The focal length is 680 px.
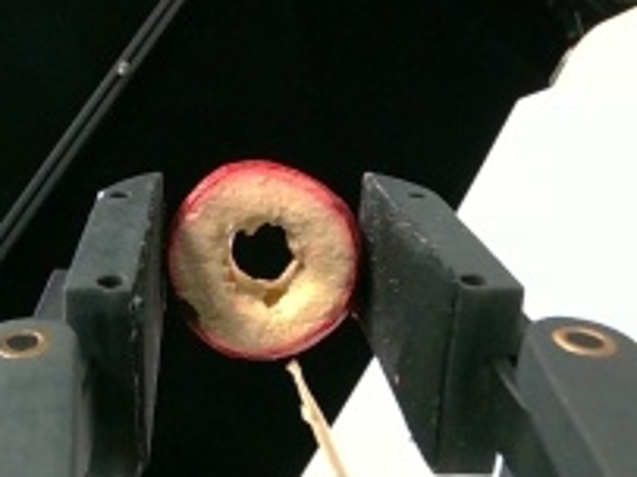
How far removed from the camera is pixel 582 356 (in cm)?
7.3

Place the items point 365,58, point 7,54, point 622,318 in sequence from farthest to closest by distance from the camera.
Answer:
point 365,58 > point 7,54 > point 622,318

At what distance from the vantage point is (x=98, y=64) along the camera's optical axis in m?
1.352

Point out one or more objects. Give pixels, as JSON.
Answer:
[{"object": "cored fruit ring", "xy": [265, 262]}]

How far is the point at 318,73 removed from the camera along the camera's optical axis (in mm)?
1543

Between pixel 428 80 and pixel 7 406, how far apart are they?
1655mm

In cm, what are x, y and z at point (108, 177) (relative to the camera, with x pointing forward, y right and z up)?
(135.8, -43.5, 12.5)

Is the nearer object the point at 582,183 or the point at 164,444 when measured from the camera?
the point at 582,183

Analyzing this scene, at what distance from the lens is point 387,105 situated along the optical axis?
160.5 cm

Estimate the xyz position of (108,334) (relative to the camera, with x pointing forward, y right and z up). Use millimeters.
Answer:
(74, -23, -11)

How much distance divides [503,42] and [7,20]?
45.59 inches

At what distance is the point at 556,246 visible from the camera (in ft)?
1.571

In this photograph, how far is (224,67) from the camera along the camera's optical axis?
1455 millimetres

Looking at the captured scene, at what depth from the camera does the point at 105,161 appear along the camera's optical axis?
135.6 cm

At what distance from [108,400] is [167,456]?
4.616ft

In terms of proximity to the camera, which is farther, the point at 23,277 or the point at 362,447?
the point at 23,277

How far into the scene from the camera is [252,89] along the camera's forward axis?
4.847 feet

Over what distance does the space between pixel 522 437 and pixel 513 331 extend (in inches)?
0.46
